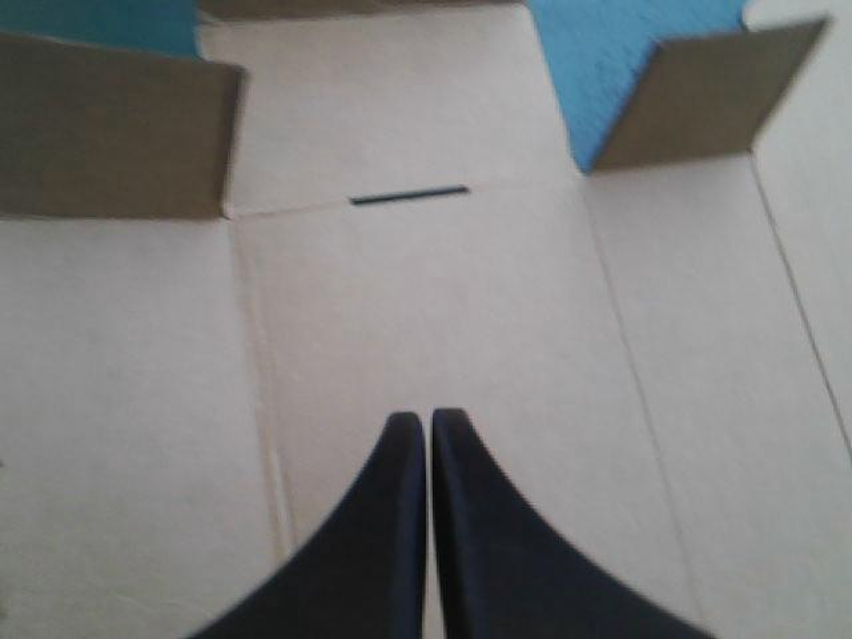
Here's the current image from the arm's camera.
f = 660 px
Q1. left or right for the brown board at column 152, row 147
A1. That's left.

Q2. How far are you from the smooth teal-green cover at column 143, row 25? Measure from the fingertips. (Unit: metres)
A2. approx 0.297 metres

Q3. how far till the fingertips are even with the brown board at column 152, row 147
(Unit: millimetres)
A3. Still 190 millimetres.

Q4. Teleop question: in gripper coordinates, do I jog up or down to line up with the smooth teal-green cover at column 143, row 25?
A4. It's up in the gripper's frame.

